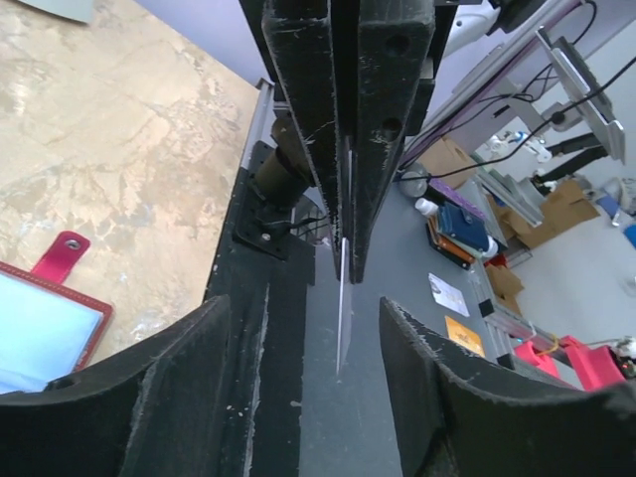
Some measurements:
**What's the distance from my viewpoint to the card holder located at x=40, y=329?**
254 millimetres

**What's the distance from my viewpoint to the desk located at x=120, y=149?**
400 millimetres

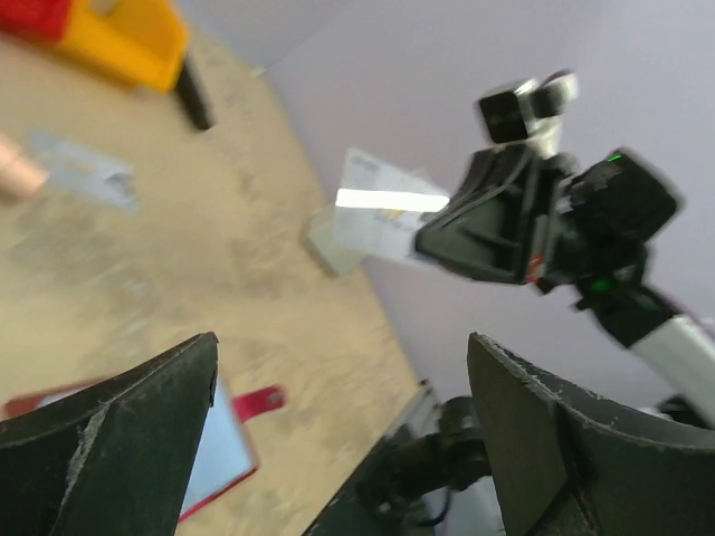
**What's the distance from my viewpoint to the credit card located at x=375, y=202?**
254 millimetres

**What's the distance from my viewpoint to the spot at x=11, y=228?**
276 millimetres

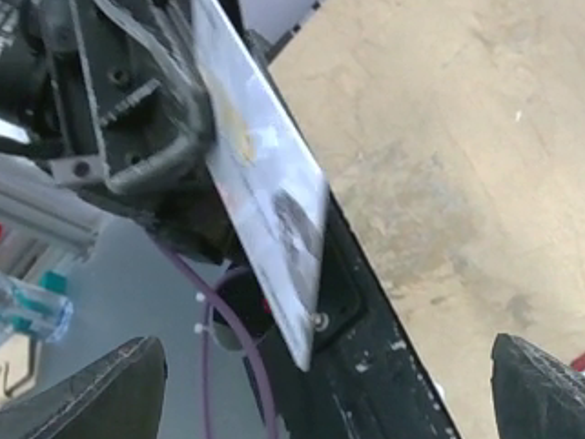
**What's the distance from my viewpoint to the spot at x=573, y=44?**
453 millimetres

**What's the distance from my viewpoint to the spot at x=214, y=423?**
551 millimetres

